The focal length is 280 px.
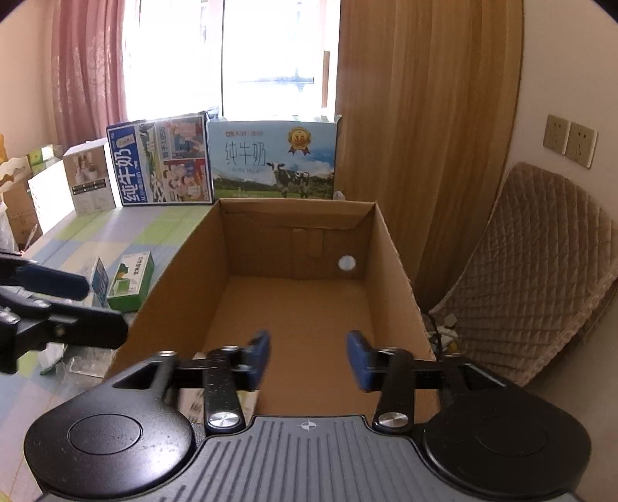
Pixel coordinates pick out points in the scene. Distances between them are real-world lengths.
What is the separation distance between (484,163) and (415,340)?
25.00 inches

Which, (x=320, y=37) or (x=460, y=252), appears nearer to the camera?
(x=460, y=252)

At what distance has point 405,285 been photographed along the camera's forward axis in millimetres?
226

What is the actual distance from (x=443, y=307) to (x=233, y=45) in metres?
1.649

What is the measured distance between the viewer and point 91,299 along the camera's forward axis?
303 mm

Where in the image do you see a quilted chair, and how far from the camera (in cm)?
(533, 270), 44.3 cm

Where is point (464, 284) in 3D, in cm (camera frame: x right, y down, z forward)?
(44.7, 6.7, 70.9)

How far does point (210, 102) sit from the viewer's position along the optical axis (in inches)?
54.03

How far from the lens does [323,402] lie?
10.37 inches

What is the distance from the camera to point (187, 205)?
24.52 inches

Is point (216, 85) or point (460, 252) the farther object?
point (216, 85)

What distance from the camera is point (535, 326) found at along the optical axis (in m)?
0.415

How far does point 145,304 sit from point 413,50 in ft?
2.238

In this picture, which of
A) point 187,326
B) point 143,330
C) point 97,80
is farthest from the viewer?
point 97,80

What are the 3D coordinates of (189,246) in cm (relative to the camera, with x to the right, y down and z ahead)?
(-12.0, -1.3, 28.2)

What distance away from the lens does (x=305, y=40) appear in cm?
125.6

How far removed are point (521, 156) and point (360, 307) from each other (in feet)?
1.909

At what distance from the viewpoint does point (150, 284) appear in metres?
0.400
